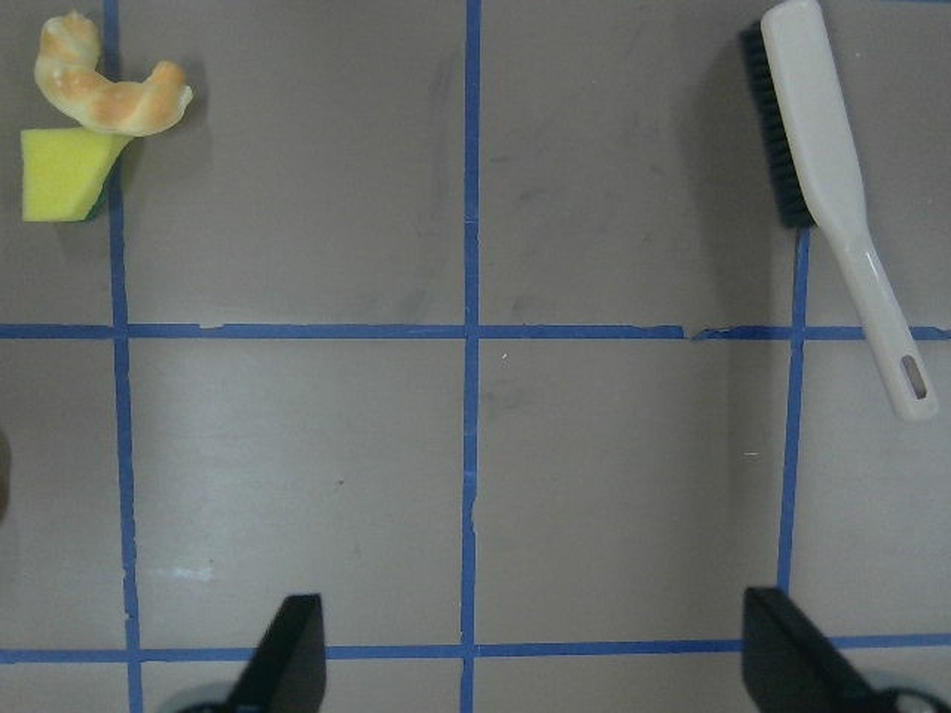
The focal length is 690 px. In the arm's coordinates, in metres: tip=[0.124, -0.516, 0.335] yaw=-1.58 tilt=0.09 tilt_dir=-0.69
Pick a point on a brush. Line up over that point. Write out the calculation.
Brush: pixel (788, 52)
Going straight down, the gripper lands at: (474, 422)
Error right in the picture ≈ 0.200 m
Error up in the picture ≈ 0.237 m
Picture right, in the arm's axes = (cos(yaw), sin(yaw)) = (cos(-1.58), sin(-1.58)) = (-0.009, -1.000)
Picture up, in the arm's axes = (-sin(yaw), cos(yaw)) = (1.000, -0.009)
Move = error right × picture right + error up × picture up = 0.200 × (-0.009, -1.000) + 0.237 × (1.000, -0.009) = (0.235, -0.202) m
New position = tip + move = (0.124, -0.516) + (0.235, -0.202) = (0.359, -0.718) m
Distance to move = √(0.235² + (-0.202)²) = 0.310 m
Lined up to begin with (within 0.02 m)? 0.310 ≥ 0.02, so no
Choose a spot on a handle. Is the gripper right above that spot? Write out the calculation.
Handle: pixel (907, 379)
Going straight down, the gripper lands at: (474, 422)
Error right in the picture ≈ 0.265 m
Error up in the picture ≈ 0.030 m
Picture right, in the arm's axes = (cos(yaw), sin(yaw)) = (cos(-1.58), sin(-1.58)) = (-0.009, -1.000)
Picture up, in the arm's axes = (-sin(yaw), cos(yaw)) = (1.000, -0.009)
Move = error right × picture right + error up × picture up = 0.265 × (-0.009, -1.000) + 0.030 × (1.000, -0.009) = (0.028, -0.265) m
New position = tip + move = (0.124, -0.516) + (0.028, -0.265) = (0.152, -0.781) m
Distance to move = √(0.028² + (-0.265)²) = 0.266 m
Lined up (within 0.02 m)? 0.266 ≥ 0.02, so no
